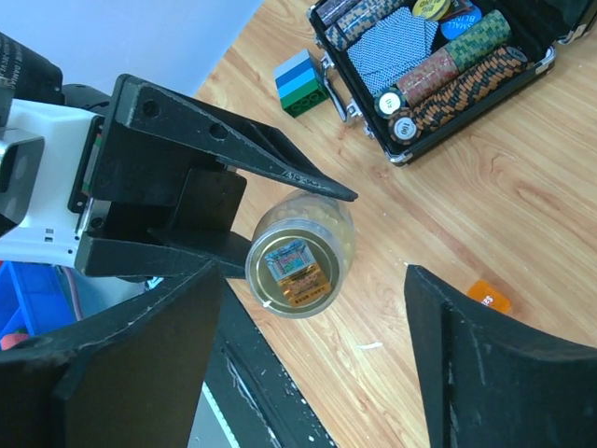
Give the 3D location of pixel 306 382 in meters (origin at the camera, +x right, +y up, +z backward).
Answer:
(0.011, -0.201, -0.510)

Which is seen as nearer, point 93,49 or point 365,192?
point 365,192

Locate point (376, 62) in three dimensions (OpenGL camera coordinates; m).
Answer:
(0.104, 0.214, -0.521)

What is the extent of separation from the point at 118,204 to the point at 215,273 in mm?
93

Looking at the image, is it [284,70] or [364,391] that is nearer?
[364,391]

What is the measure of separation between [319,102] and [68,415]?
56.9 centimetres

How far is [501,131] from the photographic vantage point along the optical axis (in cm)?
44.2

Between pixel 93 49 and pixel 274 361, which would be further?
pixel 93 49

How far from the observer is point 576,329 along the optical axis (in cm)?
36.5

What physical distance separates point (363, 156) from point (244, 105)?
0.834 ft

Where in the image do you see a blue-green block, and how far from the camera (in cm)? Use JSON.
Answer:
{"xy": [300, 82], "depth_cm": 58.0}

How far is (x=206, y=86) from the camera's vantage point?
2.450ft

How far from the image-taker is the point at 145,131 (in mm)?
186

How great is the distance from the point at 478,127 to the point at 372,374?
317 mm

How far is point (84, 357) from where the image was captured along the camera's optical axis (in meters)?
0.072

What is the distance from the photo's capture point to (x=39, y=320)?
2.422 feet

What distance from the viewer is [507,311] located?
0.400 metres

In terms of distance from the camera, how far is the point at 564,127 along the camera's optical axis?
15.98 inches
